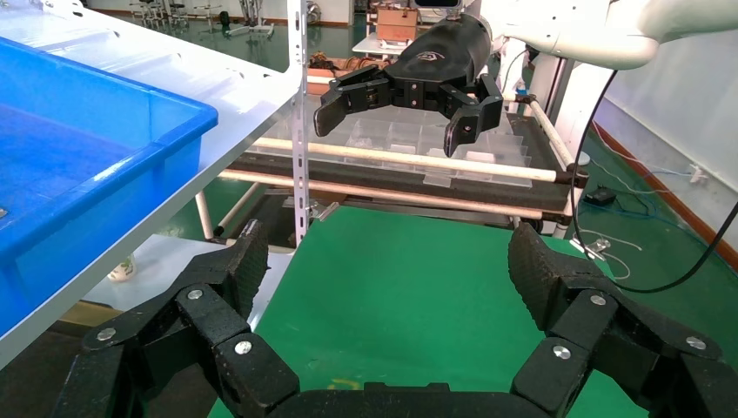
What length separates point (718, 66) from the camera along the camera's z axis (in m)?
2.14

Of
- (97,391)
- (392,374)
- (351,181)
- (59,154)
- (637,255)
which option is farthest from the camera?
(637,255)

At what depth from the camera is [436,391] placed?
7.3 centimetres

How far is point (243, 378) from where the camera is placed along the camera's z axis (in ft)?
0.26

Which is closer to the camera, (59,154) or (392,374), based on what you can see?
(59,154)

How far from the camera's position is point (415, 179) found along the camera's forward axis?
37.24 inches

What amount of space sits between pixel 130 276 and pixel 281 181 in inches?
15.99

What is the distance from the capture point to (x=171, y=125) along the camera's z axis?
36.5cm

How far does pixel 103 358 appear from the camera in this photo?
83 mm

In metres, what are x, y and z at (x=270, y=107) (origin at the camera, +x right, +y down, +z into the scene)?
(-0.147, -0.156, 0.556)

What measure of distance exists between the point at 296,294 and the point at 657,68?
3112mm

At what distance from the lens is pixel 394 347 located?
54.5cm

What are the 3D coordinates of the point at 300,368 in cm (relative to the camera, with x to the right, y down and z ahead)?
(-9.3, 20.9, 50.8)

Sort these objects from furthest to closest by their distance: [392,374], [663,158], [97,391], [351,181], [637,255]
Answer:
[663,158] → [637,255] → [351,181] → [392,374] → [97,391]

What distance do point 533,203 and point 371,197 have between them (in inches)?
15.51

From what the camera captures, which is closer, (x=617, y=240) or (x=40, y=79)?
(x=40, y=79)

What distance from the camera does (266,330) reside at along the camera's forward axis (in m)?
0.56

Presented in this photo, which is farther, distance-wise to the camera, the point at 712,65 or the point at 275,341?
the point at 712,65

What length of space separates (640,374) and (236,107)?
1.808 ft

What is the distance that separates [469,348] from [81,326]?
24.35 inches

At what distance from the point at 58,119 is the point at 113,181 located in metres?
0.22

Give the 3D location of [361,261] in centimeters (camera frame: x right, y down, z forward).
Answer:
(-1.5, 8.7, 68.8)

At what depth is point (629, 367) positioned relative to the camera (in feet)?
0.33
